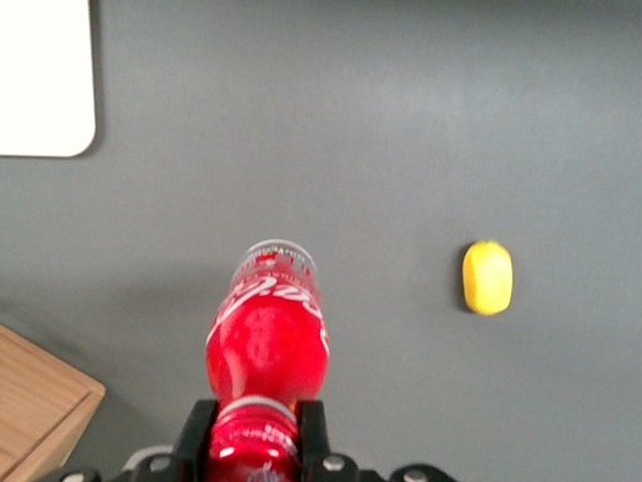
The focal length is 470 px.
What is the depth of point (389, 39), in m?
0.497
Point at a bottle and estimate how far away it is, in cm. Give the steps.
Pixel: (267, 344)
Opposite edges: (209, 380), (322, 383)
Span in pixels = √((322 - 209)² + (383 - 380)²) = 113 px
Actual span ≈ 4.3 cm
Distance from the camera = focal length · actual span / span in pixels = 470 · 4.3 / 113 = 17.9 cm
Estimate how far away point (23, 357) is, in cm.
54.9
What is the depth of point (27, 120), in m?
0.523
